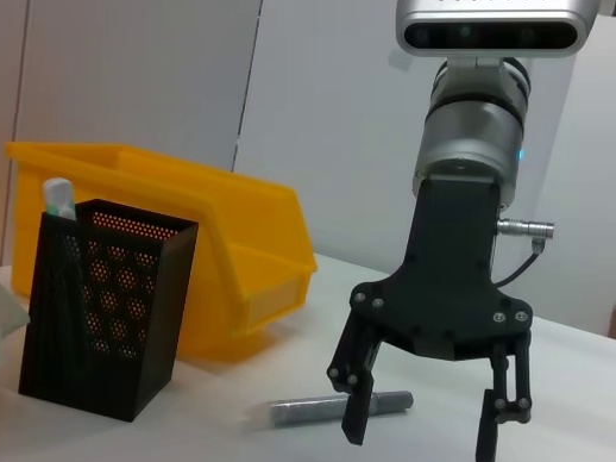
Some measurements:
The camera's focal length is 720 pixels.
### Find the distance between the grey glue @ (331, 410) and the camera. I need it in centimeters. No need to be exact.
47 centimeters or so.

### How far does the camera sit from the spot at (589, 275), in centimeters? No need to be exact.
Its depth is about 302 centimeters.

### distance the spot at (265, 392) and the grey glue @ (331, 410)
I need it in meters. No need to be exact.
Roughly 0.06 meters in a straight line.

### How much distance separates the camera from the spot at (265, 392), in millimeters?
Roughly 504 millimeters from the viewpoint.

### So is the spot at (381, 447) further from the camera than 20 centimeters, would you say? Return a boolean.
True

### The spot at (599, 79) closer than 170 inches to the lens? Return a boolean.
True

